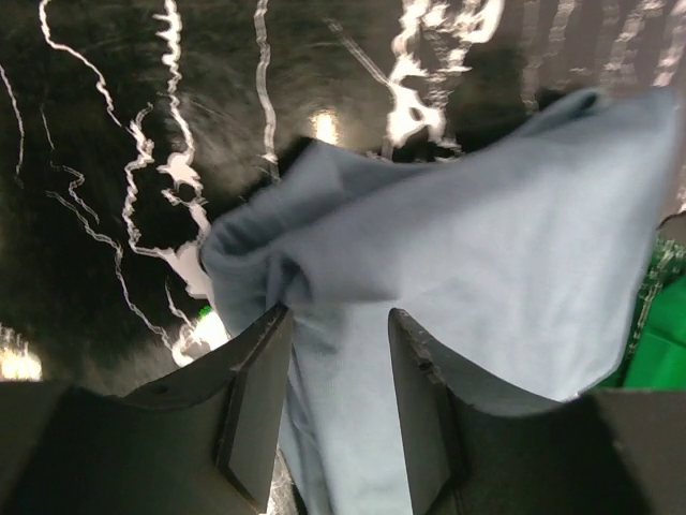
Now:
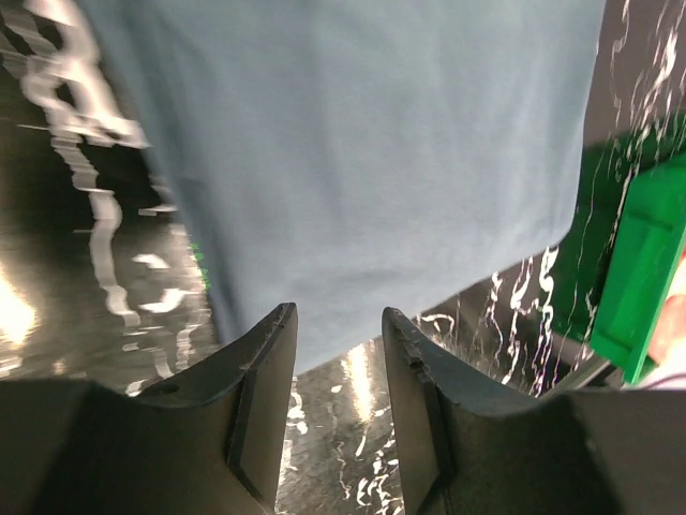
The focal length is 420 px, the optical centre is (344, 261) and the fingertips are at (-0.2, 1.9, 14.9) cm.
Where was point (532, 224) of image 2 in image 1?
[580, 372]
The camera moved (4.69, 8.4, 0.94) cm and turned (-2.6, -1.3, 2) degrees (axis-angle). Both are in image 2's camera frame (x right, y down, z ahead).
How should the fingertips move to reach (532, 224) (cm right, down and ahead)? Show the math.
Same point in image 1: (580, 372)
Lens distortion: small
With the camera's turn undone = (580, 372) rotated by (2.6, 1.3, -2) degrees = (594, 345)
Shift in y = 345 - 224 = 121 px
Pixels from centre = 345 - 261 = 84 px
Depth = (focal length × move down - pixels from centre × move ahead) / shift = (420 × 8.4 - 84 × 0.94) / 121 = (3528 - 78.96) / 121 = 3449.04 / 121 = 28.5 cm
Right of the camera = (x - centre x) × depth / focal length = (532 - 344) × 28.5 / 420 = 12.8 cm
Down from the camera = (y - centre y) × depth / focal length = (224 - 261) × 28.5 / 420 = -2.5 cm
From the fingertips = (right, down, depth) - fingertips = (12.8, -2.5, 28.5) - (-0.2, 1.9, 14.9) = (13.0, -4.4, 13.6) cm
Between the fingers? no
